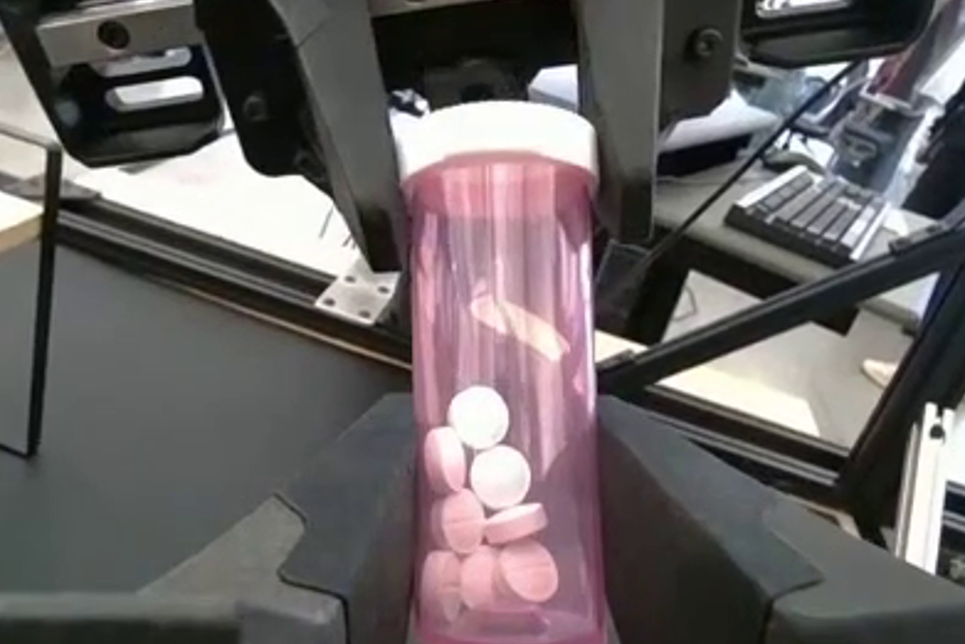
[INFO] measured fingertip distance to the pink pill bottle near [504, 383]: 2 cm.
